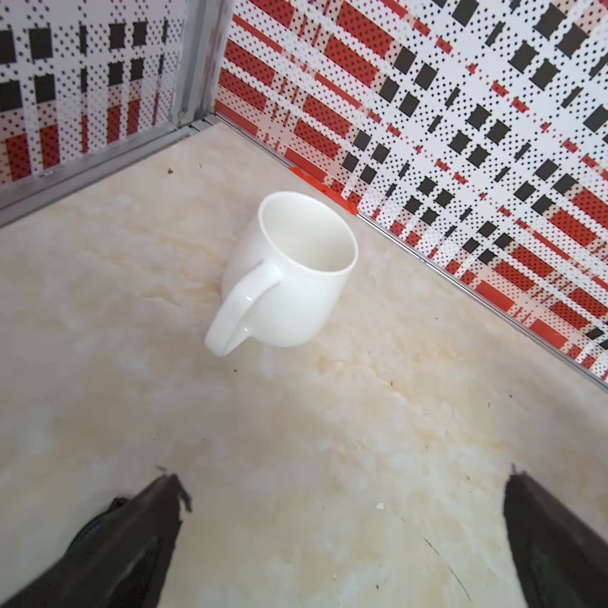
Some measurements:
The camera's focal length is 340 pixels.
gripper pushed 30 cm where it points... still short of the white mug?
no
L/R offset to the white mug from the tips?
3.0 cm to the left
